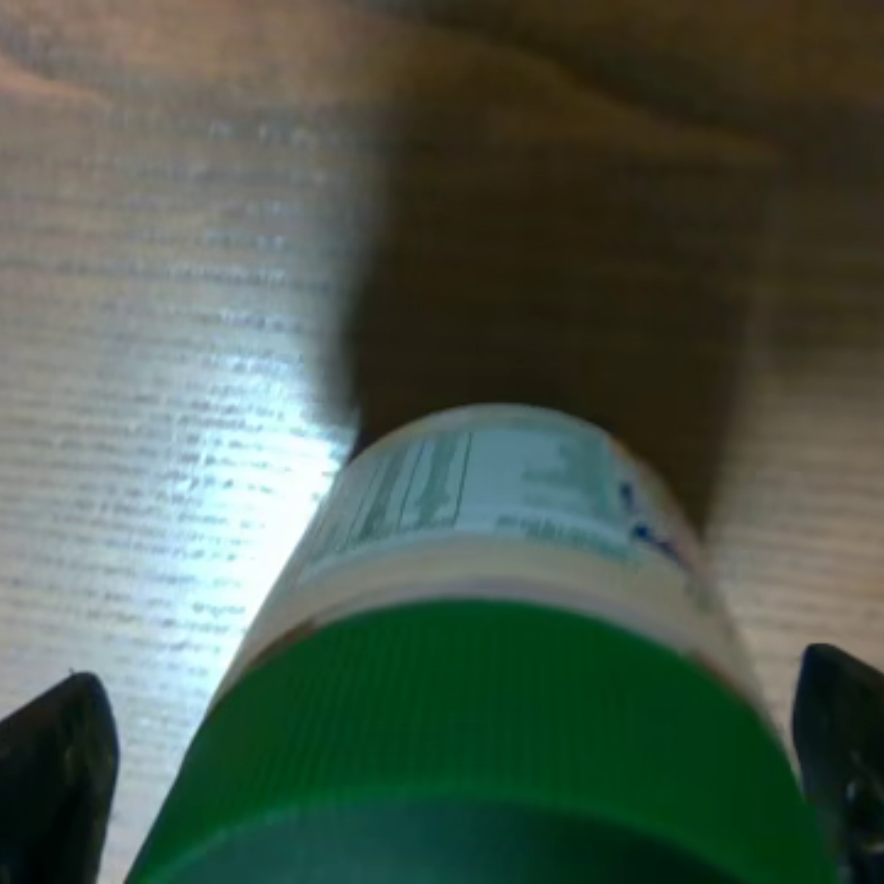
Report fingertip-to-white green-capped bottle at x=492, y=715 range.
3.3 cm

